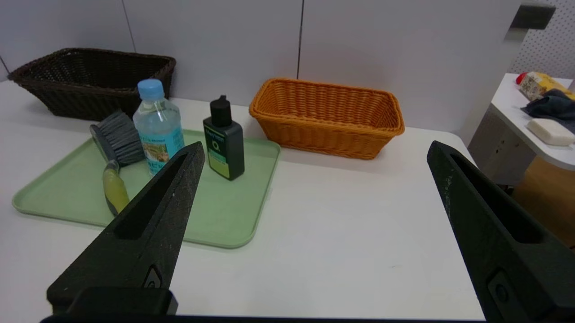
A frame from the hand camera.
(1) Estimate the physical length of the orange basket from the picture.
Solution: It comes to about 11.3 inches.
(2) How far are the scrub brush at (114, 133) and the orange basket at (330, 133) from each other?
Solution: Looks like 15.7 inches.
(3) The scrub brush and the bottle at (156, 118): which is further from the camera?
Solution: The scrub brush, I'd say.
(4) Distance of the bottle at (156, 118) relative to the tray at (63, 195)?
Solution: The distance is about 8.3 inches.
